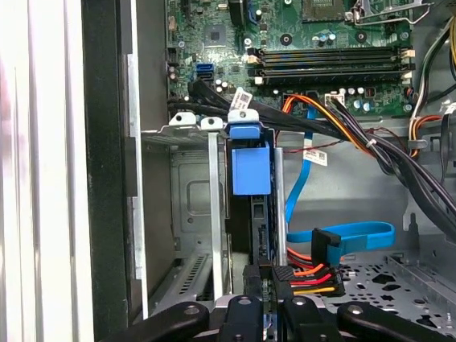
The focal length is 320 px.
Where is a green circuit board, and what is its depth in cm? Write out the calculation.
Location: (203, 36)
Opposite edges: (167, 38), (410, 38)
Span in the image = 410 - 167 = 243 px
Physical span ~ 24.5 cm
Distance = focal length * physical span / span in the image = 320 * 24.5 / 243 = 32.3 cm
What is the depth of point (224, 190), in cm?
18.7
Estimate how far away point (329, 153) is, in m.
0.339
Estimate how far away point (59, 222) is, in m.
0.344
